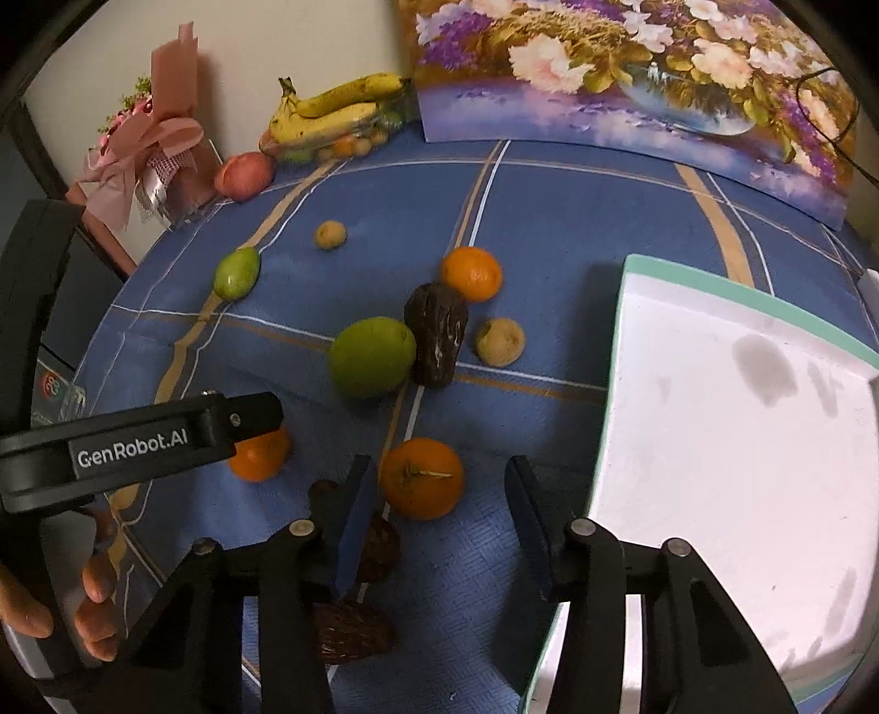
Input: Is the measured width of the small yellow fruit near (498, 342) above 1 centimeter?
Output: Yes
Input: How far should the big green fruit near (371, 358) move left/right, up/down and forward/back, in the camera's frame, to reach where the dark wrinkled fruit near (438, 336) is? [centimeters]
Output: 3.1 centimeters to the right, then 1.1 centimeters up, then 0.7 centimeters forward
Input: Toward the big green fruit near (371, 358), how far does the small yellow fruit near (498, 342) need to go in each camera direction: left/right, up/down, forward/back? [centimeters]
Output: 6.1 centimeters to the left, then 0.8 centimeters down, then 1.0 centimeters back
